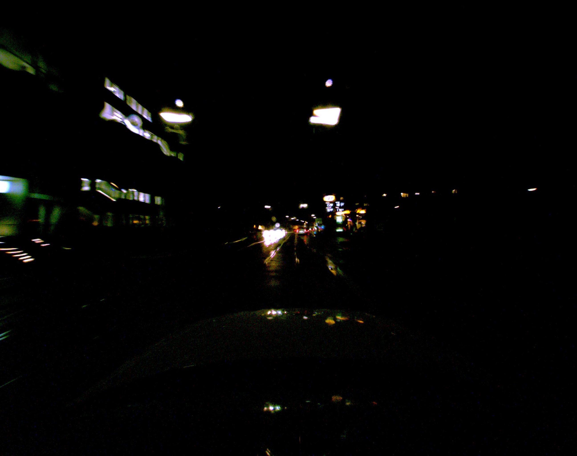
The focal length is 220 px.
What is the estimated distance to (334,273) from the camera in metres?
7.55

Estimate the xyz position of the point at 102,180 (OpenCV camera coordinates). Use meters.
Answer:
(-21.24, -5.16, 24.17)

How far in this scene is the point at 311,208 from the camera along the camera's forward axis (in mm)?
60987

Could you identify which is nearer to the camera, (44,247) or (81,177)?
(44,247)

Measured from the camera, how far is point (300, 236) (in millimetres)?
50009

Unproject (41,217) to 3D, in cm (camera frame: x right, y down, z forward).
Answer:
(-2146, -80, 1842)

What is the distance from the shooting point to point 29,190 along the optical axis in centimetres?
1532

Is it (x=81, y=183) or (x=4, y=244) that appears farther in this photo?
(x=81, y=183)

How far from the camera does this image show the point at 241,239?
36216 mm

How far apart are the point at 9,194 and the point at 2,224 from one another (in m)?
2.16

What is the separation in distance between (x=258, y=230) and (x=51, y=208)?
165ft

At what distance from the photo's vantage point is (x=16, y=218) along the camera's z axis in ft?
49.6

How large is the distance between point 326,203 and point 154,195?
3004 cm

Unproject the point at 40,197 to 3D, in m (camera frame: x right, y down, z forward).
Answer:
(-20.82, -2.41, 17.84)

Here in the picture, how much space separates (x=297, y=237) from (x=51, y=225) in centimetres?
3819

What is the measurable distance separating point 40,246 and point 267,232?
37838 mm

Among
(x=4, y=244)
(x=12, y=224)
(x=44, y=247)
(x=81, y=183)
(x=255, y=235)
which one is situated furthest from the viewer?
(x=255, y=235)

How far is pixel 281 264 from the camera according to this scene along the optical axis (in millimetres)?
9356

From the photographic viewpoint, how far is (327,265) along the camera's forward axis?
29.4ft

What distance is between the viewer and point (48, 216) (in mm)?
19538

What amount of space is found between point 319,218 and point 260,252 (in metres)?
47.8

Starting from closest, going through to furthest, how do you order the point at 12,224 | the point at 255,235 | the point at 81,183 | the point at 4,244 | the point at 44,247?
the point at 4,244
the point at 44,247
the point at 12,224
the point at 81,183
the point at 255,235

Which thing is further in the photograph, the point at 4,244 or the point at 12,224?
the point at 12,224
